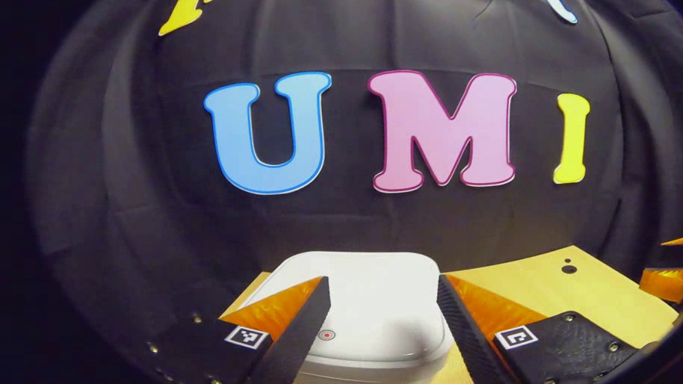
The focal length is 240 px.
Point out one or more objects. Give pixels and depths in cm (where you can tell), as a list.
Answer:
- wooden desktop (561,296): 35.9 cm
- white garbage bin (371,325)

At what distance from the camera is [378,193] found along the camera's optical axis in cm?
55.8

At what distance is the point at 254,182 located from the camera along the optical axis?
0.573 metres

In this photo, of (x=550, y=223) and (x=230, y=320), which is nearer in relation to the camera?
(x=230, y=320)

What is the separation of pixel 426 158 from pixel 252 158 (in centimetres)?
40.9

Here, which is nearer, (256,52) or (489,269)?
(256,52)

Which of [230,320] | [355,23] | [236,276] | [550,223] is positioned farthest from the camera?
[236,276]

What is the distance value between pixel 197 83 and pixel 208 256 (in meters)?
0.618

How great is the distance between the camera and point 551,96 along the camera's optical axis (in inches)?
15.59

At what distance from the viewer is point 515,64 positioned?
1.291 ft

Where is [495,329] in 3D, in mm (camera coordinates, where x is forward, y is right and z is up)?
(67, 58, -66)

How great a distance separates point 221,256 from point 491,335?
819 mm

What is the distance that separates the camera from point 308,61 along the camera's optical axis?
0.470m

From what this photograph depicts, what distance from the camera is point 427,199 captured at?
0.547 metres

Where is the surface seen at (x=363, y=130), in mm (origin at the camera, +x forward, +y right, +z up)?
(512, 46, 155)

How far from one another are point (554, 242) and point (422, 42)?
0.787 metres

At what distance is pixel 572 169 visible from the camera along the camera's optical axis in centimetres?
44.4

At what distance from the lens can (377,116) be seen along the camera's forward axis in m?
0.498
